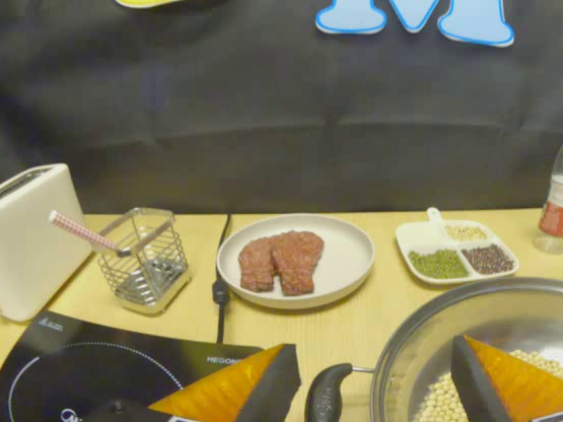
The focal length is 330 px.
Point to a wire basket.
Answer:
(146, 259)

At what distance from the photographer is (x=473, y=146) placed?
486mm

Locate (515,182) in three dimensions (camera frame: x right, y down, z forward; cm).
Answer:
(44.5, -6.5, 50.3)

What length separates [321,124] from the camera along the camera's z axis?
527 millimetres

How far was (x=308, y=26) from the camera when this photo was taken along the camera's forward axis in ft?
1.52

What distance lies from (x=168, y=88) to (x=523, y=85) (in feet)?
2.09

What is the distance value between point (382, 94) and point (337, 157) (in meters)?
0.14

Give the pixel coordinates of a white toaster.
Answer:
(17, 239)

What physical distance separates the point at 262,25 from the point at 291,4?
0.06 meters

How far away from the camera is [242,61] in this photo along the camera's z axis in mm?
500

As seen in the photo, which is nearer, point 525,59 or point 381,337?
point 381,337

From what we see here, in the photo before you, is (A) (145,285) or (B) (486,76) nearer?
(A) (145,285)

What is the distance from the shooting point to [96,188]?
624 mm

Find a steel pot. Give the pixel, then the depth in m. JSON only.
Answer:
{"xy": [558, 323], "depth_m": 0.199}

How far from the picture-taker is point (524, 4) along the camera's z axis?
1.149 ft

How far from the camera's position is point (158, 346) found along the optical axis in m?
0.24

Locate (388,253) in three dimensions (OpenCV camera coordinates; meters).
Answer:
(0.153, 0.071, 0.450)

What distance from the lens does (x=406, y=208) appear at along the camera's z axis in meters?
0.56

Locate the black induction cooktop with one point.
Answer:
(67, 370)

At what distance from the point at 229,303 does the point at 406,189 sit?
0.37 metres

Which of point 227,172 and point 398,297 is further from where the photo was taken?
point 227,172
